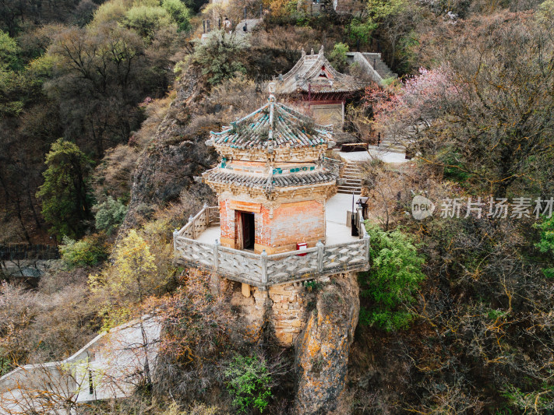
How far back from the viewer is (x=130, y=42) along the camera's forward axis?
1603 inches

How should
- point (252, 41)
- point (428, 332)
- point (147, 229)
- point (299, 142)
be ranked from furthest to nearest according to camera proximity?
point (252, 41) → point (147, 229) → point (428, 332) → point (299, 142)

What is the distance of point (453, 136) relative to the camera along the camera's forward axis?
1714 centimetres

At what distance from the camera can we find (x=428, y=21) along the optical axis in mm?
29942

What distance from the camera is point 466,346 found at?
45.4 ft

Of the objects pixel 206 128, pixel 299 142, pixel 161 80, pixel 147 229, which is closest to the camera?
pixel 299 142

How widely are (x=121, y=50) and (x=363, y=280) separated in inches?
1538

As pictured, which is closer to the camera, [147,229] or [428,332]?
[428,332]

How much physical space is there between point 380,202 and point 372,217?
1.25m

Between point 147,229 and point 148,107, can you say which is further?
point 148,107

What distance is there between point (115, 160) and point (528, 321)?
30730mm

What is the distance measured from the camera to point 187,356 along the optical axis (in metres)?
12.6

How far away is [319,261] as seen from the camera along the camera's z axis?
11.9 meters

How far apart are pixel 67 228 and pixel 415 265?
31745 mm

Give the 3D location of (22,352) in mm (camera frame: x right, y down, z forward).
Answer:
(-11466, 6538, 16616)

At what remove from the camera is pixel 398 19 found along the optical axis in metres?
33.3

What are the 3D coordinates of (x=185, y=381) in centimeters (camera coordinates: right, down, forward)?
(-301, 568, 1211)

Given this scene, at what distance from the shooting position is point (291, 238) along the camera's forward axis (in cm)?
1268

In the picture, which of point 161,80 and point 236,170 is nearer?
point 236,170

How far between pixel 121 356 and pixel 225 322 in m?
4.36

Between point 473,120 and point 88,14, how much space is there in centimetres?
5457

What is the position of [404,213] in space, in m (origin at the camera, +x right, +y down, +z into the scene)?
(5.59, 0.27, 16.33)

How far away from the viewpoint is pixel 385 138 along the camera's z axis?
25.1 meters
